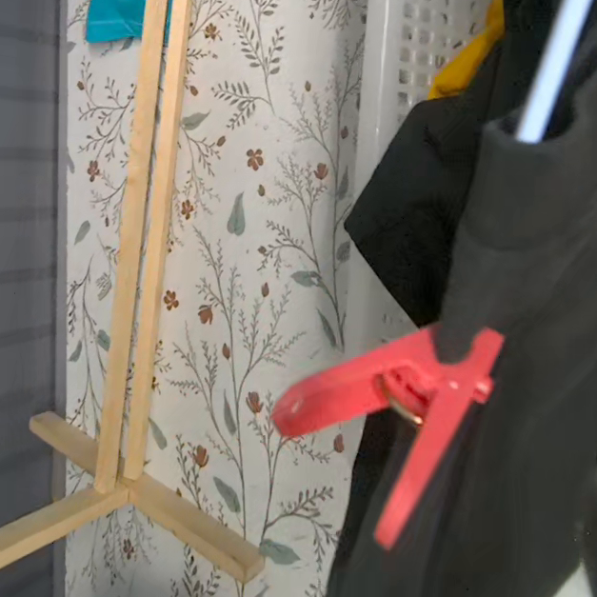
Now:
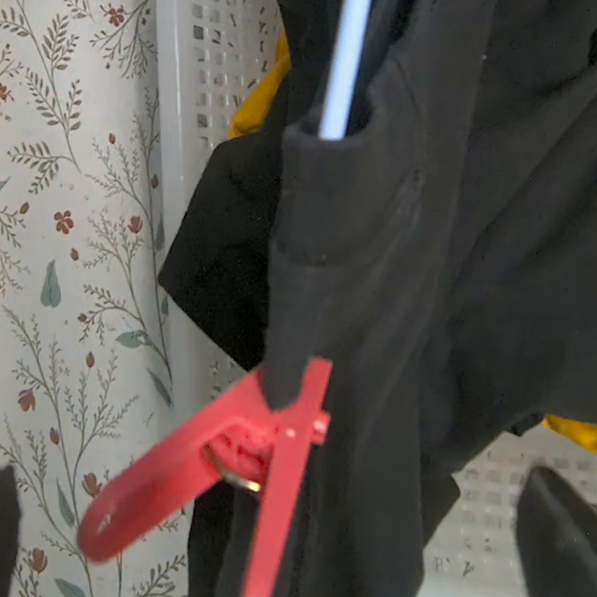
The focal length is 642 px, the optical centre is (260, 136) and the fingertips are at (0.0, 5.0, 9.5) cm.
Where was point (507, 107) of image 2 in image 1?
out of view
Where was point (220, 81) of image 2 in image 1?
[425, 39]
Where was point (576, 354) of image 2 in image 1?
out of view
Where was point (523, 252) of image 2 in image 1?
out of view
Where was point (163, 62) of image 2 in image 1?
[371, 16]
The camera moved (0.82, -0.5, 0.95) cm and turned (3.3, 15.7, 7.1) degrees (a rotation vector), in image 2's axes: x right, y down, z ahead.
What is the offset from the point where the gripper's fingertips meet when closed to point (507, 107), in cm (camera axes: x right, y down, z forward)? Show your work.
In image 1: out of view, so can't triangulate
Estimated depth ≈ 23.4 cm
Right of the camera = (x − centre x) × depth / focal length = (507 − 260) × 23.4 / 642 = 9.0 cm
Down from the camera = (y − centre y) × depth / focal length = (107 − 136) × 23.4 / 642 = -1.1 cm
Offset = (right, down, depth) − fingertips = (9.0, -1.1, 23.4) − (0.0, 5.0, 9.5) = (9.0, -6.1, 13.9) cm
Between the fingers? no
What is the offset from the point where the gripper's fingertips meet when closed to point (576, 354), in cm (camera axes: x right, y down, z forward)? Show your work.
In image 1: out of view, so can't triangulate
Estimated depth ≈ 23.6 cm
Right of the camera ≈ 11.6 cm
Down from the camera ≈ 7.5 cm
Offset = (right, down, depth) − fingertips = (11.6, 7.5, 23.6) − (0.0, 5.0, 9.5) = (11.6, 2.5, 14.1) cm
Between the fingers? no
